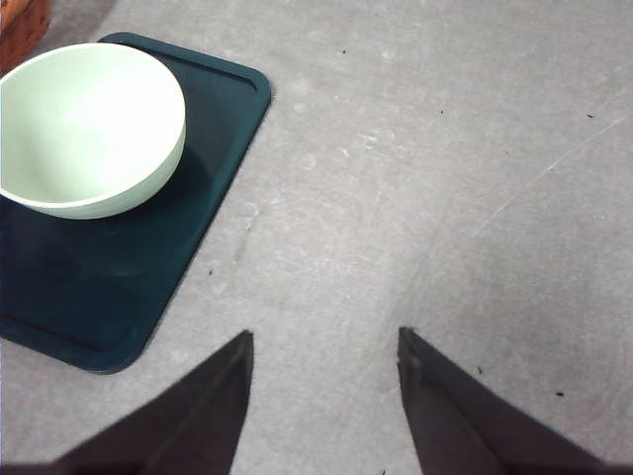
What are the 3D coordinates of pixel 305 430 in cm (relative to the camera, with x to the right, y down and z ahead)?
(-1.2, 12.1, 27.9)

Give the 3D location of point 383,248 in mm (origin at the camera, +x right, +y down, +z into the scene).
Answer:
(44, 9, 334)

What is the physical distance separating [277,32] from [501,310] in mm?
316

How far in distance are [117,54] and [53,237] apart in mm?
140

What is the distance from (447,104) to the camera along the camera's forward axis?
0.396m

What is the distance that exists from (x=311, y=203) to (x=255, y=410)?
15.3 centimetres

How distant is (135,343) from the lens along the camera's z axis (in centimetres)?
28.9

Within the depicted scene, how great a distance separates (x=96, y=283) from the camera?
12.15 inches

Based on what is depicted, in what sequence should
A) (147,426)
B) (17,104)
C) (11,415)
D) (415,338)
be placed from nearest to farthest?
(147,426)
(415,338)
(11,415)
(17,104)

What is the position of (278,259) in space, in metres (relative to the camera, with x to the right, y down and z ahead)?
(-0.034, 0.017, 0.326)

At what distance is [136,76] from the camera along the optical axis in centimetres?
33.3

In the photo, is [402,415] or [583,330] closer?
[402,415]

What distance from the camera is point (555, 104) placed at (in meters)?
0.403

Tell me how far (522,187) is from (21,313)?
37.8 centimetres

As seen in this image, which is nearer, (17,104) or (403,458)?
(403,458)

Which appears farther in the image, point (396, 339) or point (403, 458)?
point (396, 339)

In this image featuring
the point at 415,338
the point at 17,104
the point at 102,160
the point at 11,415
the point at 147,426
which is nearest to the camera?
the point at 147,426

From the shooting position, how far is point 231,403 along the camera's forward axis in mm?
100

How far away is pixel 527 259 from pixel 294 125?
0.214 meters

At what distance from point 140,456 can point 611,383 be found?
1.069 ft

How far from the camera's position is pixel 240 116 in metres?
0.374

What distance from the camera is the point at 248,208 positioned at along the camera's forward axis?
34.3 centimetres

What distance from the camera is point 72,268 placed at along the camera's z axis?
1.025ft
